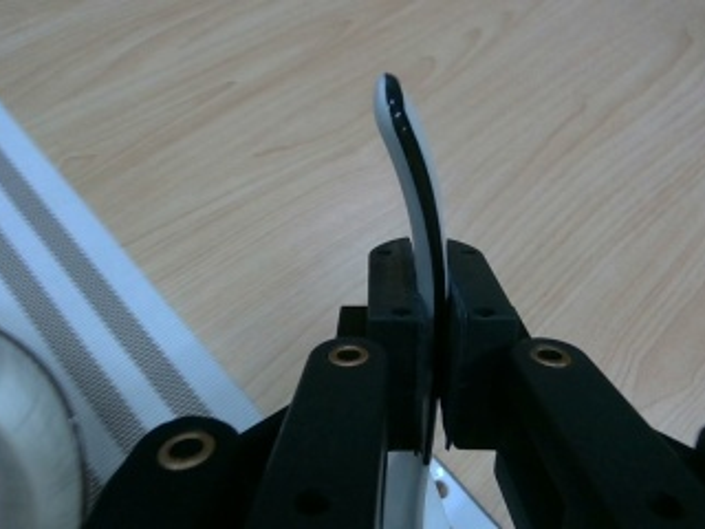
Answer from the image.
[request] What's the spatial distance between point (344, 212) and point (87, 206)?
(A) 24.4 cm
(B) 3.8 cm
(C) 7.1 cm
(D) 13.1 cm
[reply] D
[request] Is point (450, 212) set back farther from the camera than point (38, 45)?
(A) Yes
(B) No
[reply] B
[request] Give me the range from the camera to point (49, 340).
(A) 35.1 cm
(B) 21.4 cm
[reply] B
[request] Let me know whether point (131, 303) is farther from the camera than 40 cm.
(A) No
(B) Yes
[reply] A
[request] Find the distance between point (87, 206) and the camera.
(A) 42.9 cm
(B) 25.0 cm
[reply] B
[request] How distant is point (38, 45) from point (49, 340)?
(A) 20.5 cm
(B) 33.5 cm
(C) 54.7 cm
[reply] A
[request] How far back from the lens is point (344, 212)?
(A) 54.6 cm
(B) 25.3 cm
[reply] B
